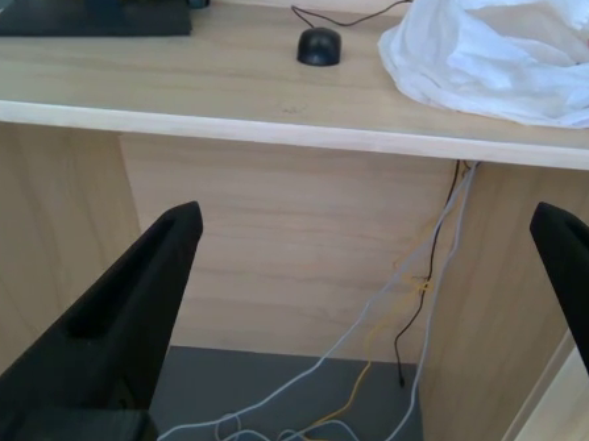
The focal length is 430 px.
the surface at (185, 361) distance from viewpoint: 49.2in
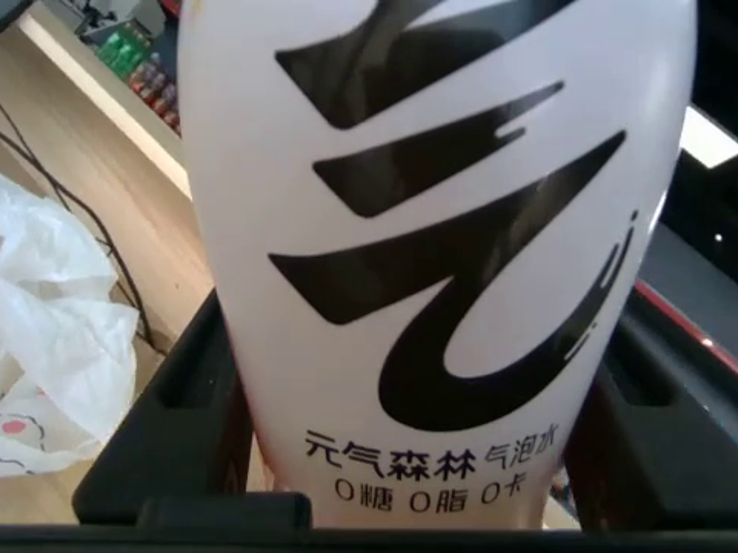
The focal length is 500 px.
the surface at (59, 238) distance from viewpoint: 13.1in
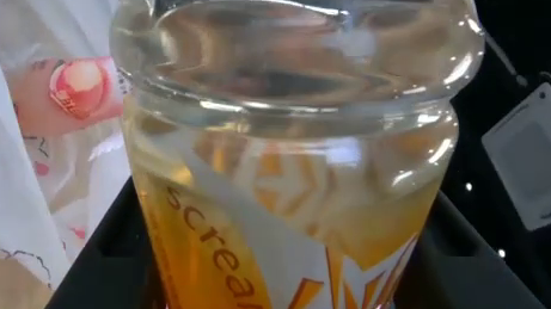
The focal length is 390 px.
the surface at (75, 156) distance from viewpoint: 13.3in
